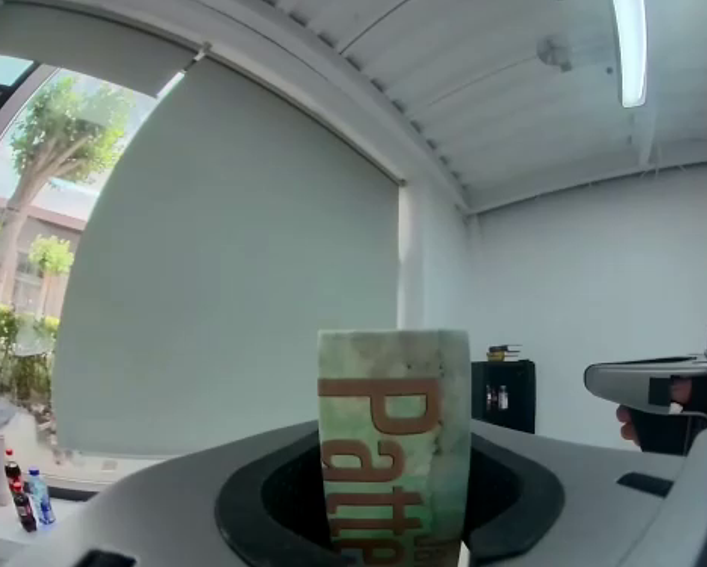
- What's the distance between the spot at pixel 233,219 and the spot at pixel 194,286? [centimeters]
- 33.3cm
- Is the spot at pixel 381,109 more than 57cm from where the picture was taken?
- Yes
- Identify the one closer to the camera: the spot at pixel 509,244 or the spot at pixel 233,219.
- The spot at pixel 233,219
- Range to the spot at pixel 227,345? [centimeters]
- 85.4cm
